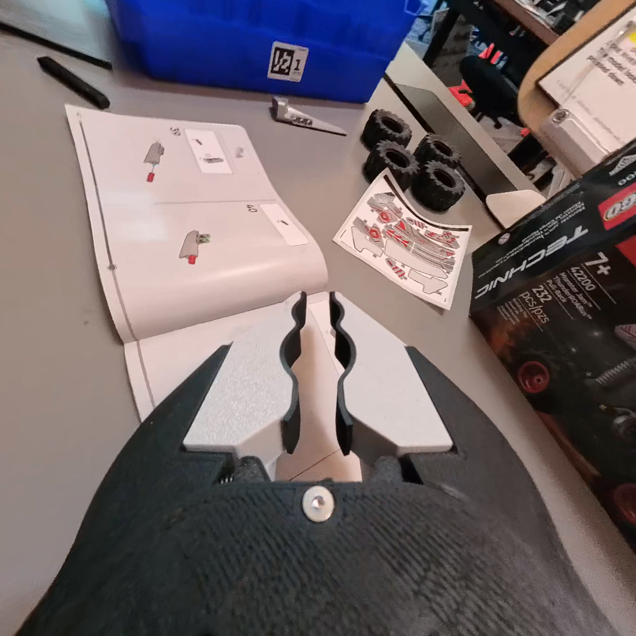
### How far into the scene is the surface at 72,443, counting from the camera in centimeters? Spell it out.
twelve centimetres

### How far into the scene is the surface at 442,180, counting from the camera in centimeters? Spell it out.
thirty-one centimetres

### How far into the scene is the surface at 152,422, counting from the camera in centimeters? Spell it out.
seven centimetres

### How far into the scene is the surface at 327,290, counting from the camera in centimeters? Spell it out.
twenty centimetres

